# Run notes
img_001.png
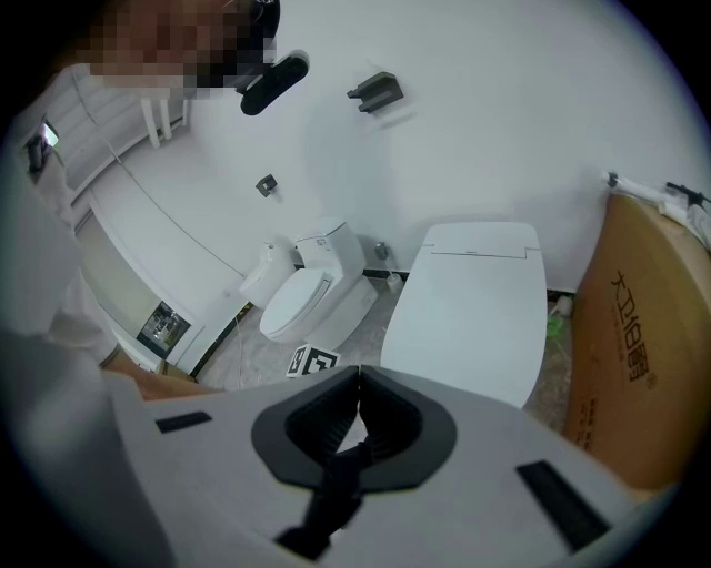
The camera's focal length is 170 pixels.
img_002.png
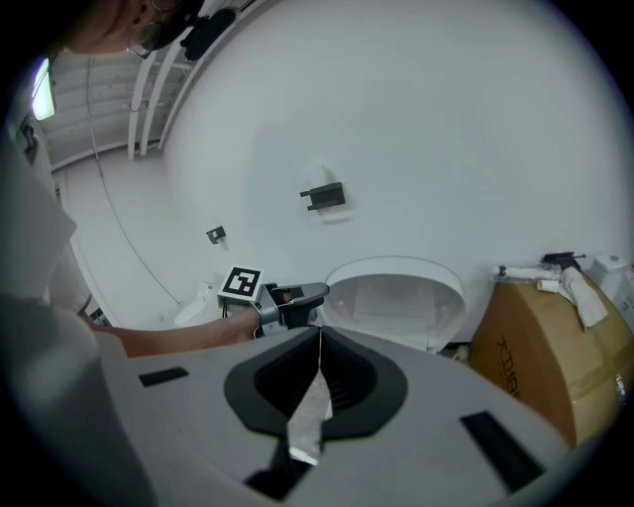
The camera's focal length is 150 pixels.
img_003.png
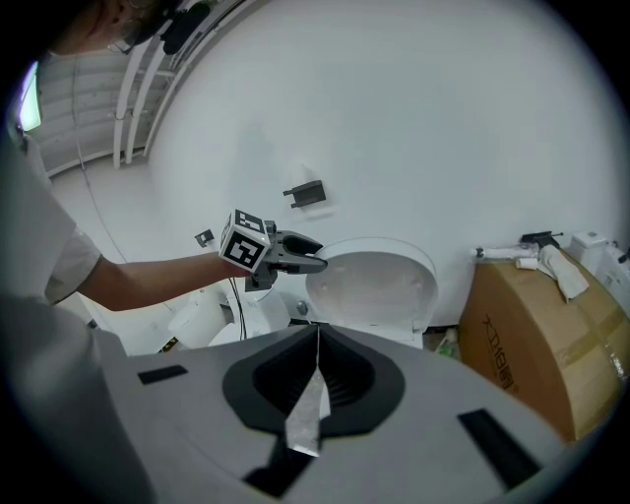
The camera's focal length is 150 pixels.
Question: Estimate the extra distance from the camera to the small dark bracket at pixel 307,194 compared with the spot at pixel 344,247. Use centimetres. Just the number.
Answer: 38.7

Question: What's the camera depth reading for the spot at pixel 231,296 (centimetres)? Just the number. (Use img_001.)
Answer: 200.7

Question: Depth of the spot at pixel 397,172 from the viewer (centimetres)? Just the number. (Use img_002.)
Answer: 50.9

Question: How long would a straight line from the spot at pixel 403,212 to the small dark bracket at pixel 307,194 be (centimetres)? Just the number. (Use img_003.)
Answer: 44.2

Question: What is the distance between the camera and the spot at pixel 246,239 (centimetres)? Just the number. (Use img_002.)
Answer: 110.9

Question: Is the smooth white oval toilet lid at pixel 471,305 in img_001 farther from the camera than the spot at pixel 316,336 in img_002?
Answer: Yep.

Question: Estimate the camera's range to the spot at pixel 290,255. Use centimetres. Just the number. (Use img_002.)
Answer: 96.8

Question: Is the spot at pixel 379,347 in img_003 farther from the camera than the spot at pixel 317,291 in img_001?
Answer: Nope.

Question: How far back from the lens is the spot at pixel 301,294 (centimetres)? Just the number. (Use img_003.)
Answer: 109.9

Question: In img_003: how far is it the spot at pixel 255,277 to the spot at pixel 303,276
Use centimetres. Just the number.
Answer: 75.6

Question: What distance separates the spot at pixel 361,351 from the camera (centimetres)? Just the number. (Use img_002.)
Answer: 7.2

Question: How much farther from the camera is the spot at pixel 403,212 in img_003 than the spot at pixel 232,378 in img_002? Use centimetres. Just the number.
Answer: 55.4

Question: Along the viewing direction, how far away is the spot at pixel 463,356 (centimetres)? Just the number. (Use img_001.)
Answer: 30.7

